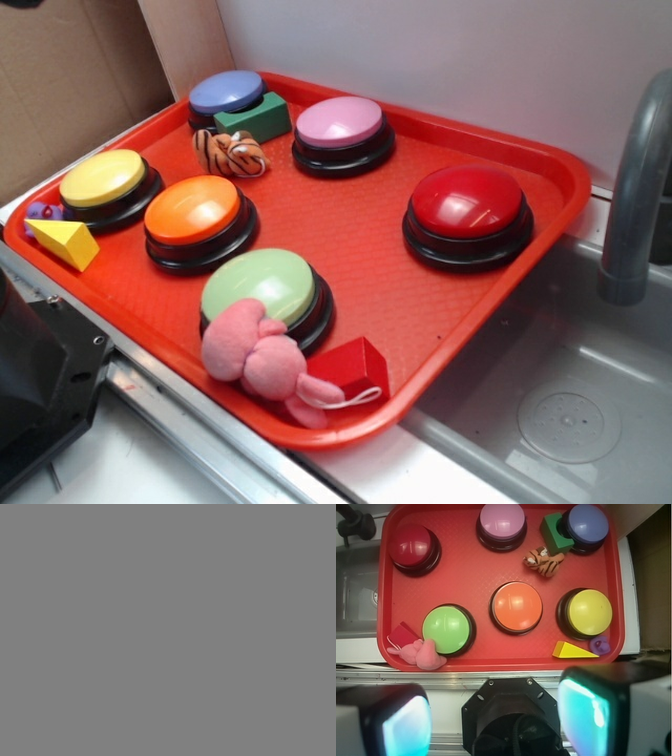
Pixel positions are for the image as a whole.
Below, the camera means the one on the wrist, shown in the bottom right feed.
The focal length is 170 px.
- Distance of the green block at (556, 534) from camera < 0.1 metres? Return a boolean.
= false
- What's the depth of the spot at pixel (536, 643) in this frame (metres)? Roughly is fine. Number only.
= 0.29
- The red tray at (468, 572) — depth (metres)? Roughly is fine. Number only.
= 0.30
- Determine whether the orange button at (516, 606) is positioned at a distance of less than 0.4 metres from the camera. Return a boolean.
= true
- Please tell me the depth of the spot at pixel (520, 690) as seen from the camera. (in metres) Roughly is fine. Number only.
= 0.27
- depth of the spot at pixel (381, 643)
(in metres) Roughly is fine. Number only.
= 0.29
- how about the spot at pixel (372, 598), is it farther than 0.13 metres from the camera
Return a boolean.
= true
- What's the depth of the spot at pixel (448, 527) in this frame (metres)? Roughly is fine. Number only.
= 0.30
